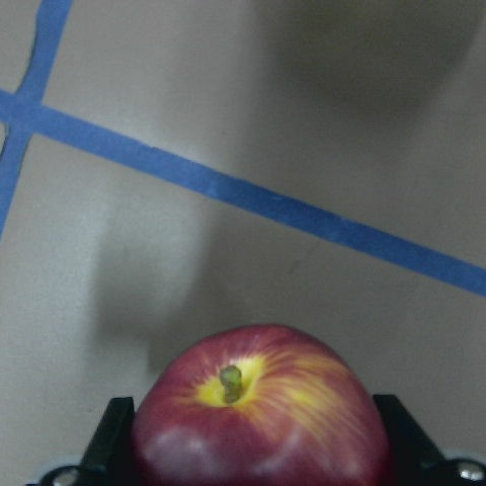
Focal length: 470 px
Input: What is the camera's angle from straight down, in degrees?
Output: 11
